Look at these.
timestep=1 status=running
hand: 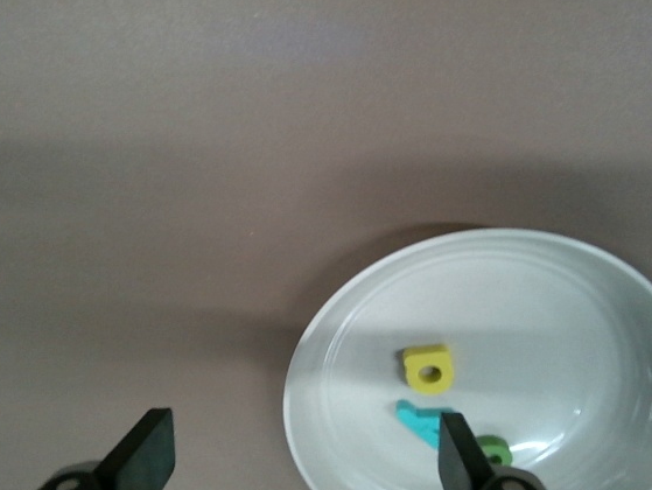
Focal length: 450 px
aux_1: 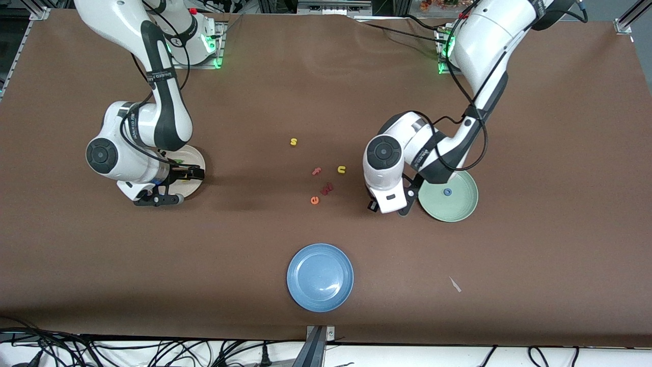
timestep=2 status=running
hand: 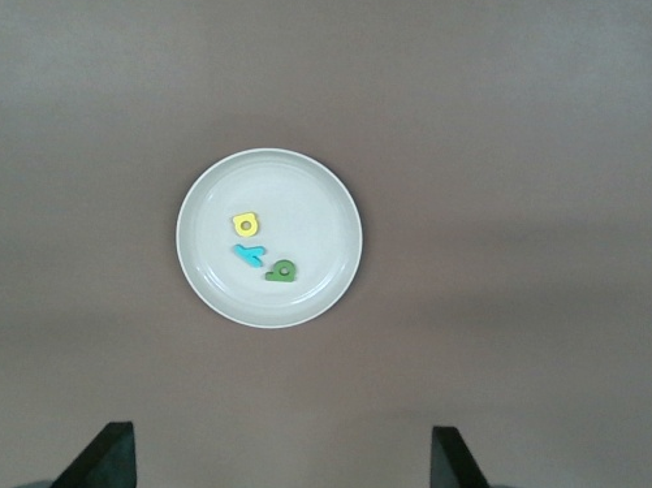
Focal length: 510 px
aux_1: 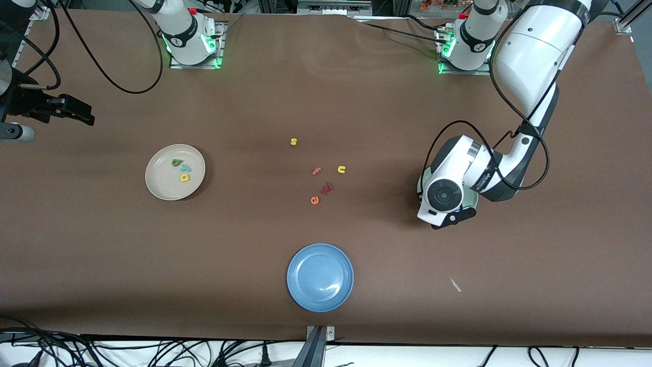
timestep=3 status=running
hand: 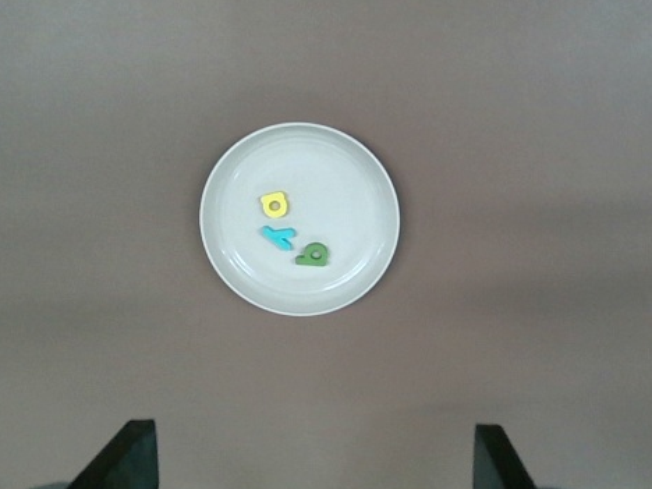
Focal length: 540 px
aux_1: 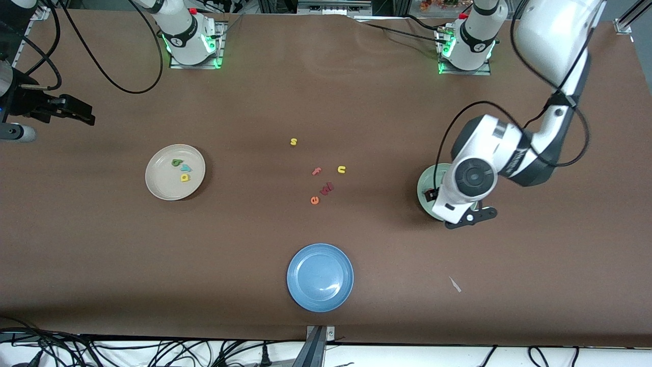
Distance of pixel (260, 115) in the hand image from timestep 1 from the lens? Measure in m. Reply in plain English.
Looks like 0.21 m.
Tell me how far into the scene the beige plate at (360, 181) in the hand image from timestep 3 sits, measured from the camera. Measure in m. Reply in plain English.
Its depth is about 0.54 m.
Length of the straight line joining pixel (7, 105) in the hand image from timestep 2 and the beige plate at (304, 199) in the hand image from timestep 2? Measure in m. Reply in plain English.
About 0.33 m apart.
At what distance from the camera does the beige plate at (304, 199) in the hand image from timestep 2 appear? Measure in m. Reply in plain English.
Its depth is about 0.55 m.
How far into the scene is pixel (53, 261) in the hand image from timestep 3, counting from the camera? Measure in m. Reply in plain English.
Maybe 0.58 m.
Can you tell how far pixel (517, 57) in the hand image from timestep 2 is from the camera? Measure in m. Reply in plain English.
I'd say 0.52 m.
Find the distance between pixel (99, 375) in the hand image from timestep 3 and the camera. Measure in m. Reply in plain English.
0.62 m from the camera.
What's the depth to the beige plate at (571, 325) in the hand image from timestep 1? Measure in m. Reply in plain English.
About 0.22 m from the camera.
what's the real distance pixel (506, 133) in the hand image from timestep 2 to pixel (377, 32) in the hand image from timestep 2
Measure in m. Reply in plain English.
Somewhere around 0.17 m.
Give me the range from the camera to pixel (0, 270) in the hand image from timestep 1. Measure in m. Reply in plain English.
I'd estimate 0.25 m.
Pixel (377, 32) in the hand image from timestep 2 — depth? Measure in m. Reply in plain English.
Maybe 0.51 m.
